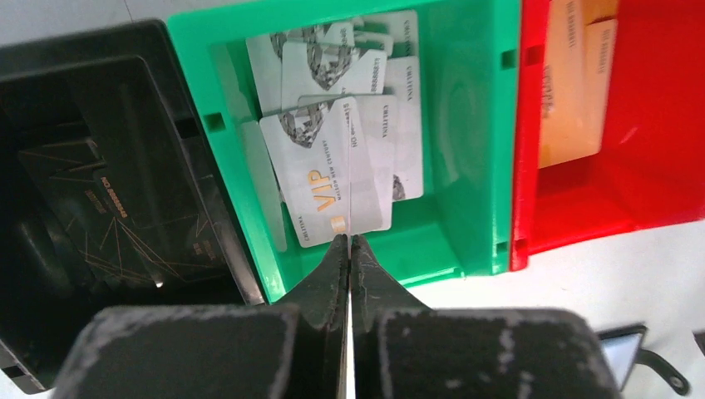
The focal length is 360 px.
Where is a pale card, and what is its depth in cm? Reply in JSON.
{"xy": [324, 68], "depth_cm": 18.6}
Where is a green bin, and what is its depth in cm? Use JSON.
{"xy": [446, 238], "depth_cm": 23.1}
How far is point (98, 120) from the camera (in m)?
0.183
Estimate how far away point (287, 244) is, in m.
0.199
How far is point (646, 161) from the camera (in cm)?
21.8
